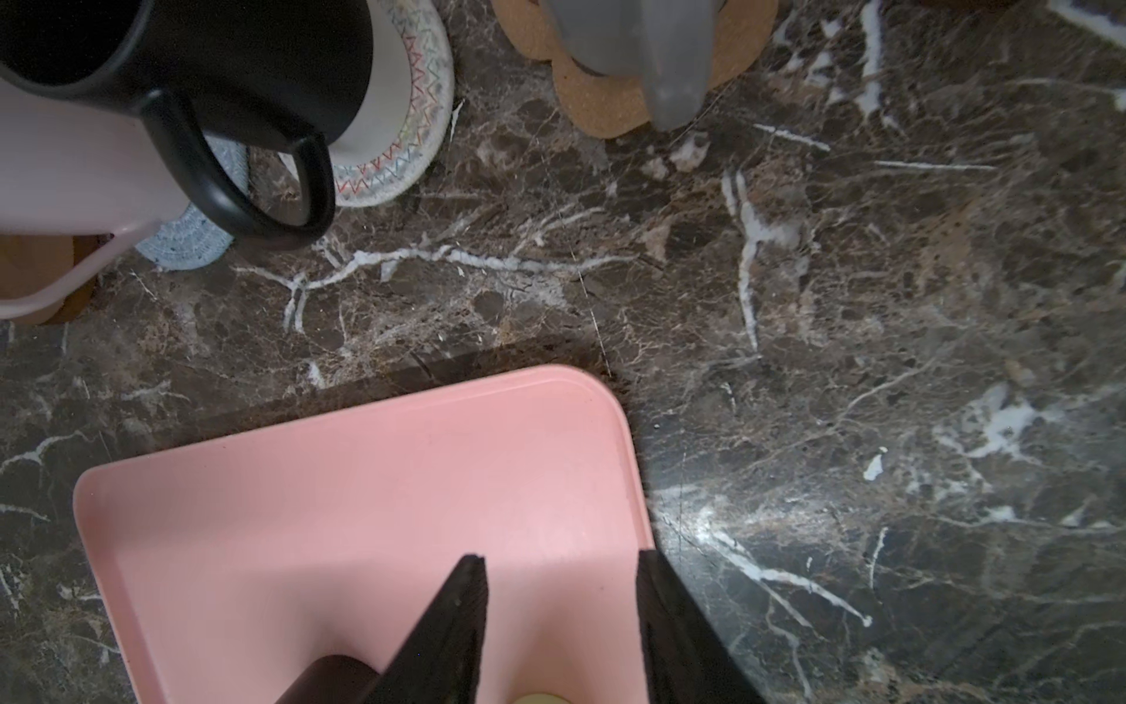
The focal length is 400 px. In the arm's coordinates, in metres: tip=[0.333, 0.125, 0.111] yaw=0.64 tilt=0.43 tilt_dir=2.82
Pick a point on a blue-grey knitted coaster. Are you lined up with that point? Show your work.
Blue-grey knitted coaster: at (189, 243)
Spot straight below the gripper: (609, 437)
Gap right in the image: about -0.241 m
Gap up in the image: about 0.091 m
Image right, in the arm's axes = (cos(yaw), sin(yaw)) = (cos(0.64), sin(0.64)) = (0.802, 0.597)
Image up, in the arm's axes = (-sin(yaw), cos(yaw)) = (-0.597, 0.802)
Move = gap right * image right + gap up * image up = -0.241 * (0.802, 0.597) + 0.091 * (-0.597, 0.802) = (-0.248, -0.071) m
Goal = tip + move = (0.333, 0.125) + (-0.248, -0.071) = (0.085, 0.054) m
Length of the move = sqrt((-0.248)^2 + (-0.071)^2) = 0.258 m
Lined up (within 0.02 m)? 0.258 >= 0.02, so no
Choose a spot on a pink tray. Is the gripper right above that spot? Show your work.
Pink tray: at (275, 546)
Spot straight below the gripper: (609, 437)
Gap right in the image: about -0.206 m
Gap up in the image: about -0.082 m
Image right, in the arm's axes = (cos(yaw), sin(yaw)) = (cos(0.64), sin(0.64)) = (0.802, 0.597)
Image up, in the arm's axes = (-sin(yaw), cos(yaw)) = (-0.597, 0.802)
Move = gap right * image right + gap up * image up = -0.206 * (0.802, 0.597) + (-0.082) * (-0.597, 0.802) = (-0.116, -0.189) m
Goal = tip + move = (0.333, 0.125) + (-0.116, -0.189) = (0.217, -0.064) m
Length of the move = sqrt((-0.116)^2 + (-0.189)^2) = 0.222 m
Lined up (within 0.02 m)? 0.222 >= 0.02, so no
